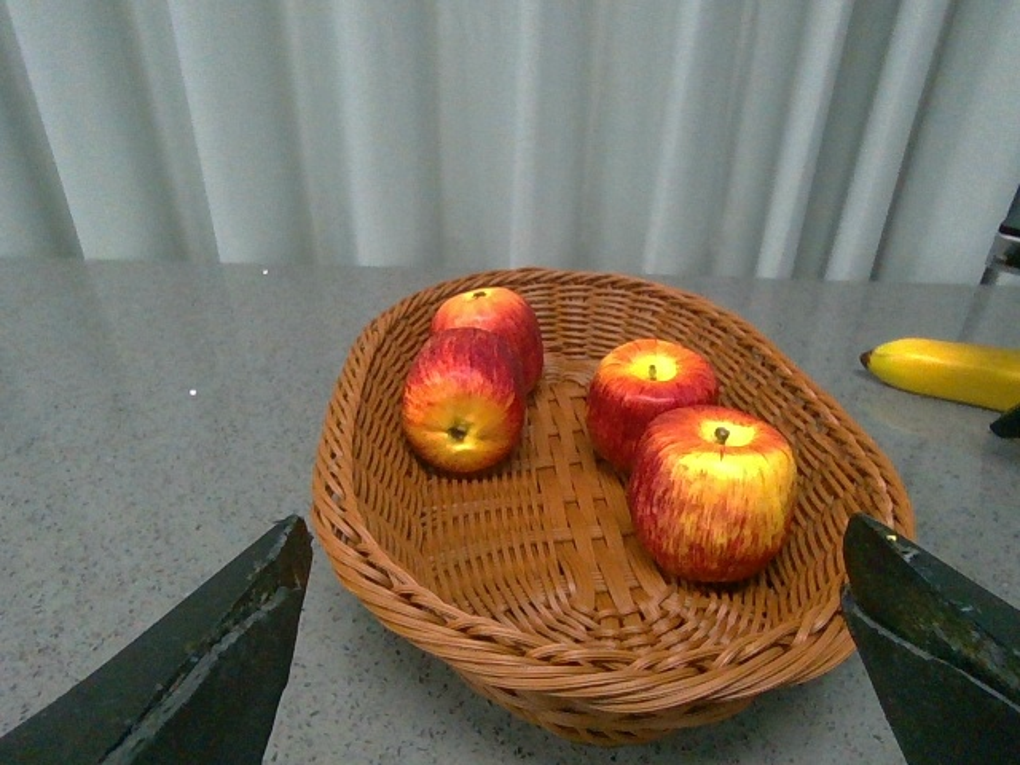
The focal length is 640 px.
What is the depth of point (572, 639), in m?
0.250
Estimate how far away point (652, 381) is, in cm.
31.1
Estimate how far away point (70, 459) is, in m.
0.367
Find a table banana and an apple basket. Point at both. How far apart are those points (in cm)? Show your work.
Table banana: at (949, 370), depth ≈ 43.7 cm
Apple basket: at (480, 628), depth ≈ 18.7 cm
Offset across the image ≈ 32.4 cm
Depth offset = 43.7 - 18.7 = 25.0 cm
Total distance = √(offset across the image² + depth offset²) = √(32.4² + 25.0²) = 40.9 cm
